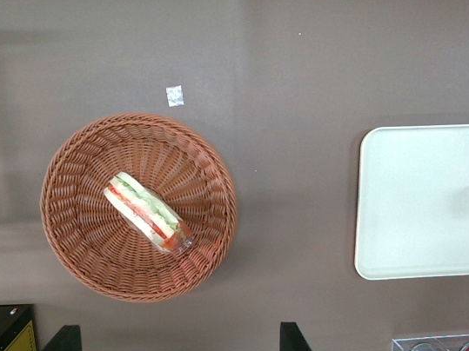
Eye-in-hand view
Which way must you shift to be aligned with the round reddish-brown basket @ (63, 217): left or right? Tell me briefly. -> Looks like left.
Verify: TCP axis passes within 3.4 centimetres of the sandwich @ (147, 213). Write 1 for yes and 0 for no. -> 0
Find the depth of the round reddish-brown basket @ (63, 217). Roughly is fine. Tell me briefly. -> About 53 centimetres.
depth from camera for the sandwich @ (147, 213)
Roughly is fine. Tell me briefly. -> That's 47 centimetres.
